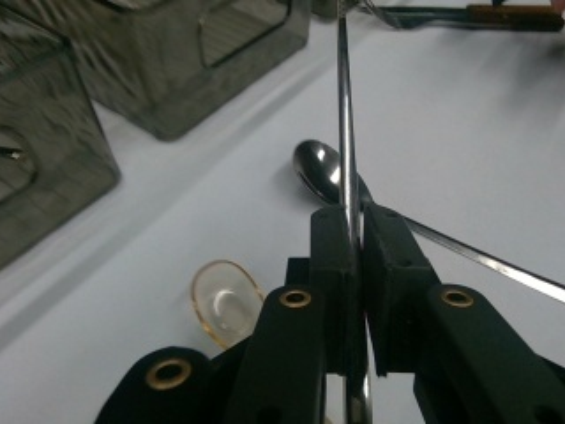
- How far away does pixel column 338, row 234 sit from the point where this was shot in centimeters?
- 8.9 cm
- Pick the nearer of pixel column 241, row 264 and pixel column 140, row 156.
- Pixel column 241, row 264
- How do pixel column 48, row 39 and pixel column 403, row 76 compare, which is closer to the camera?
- Pixel column 48, row 39
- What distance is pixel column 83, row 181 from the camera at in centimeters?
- 19.0 cm
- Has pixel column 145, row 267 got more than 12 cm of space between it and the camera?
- Yes
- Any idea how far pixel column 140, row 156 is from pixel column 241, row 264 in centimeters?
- 9.1 cm
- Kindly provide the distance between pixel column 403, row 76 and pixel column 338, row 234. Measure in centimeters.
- 23.5 cm
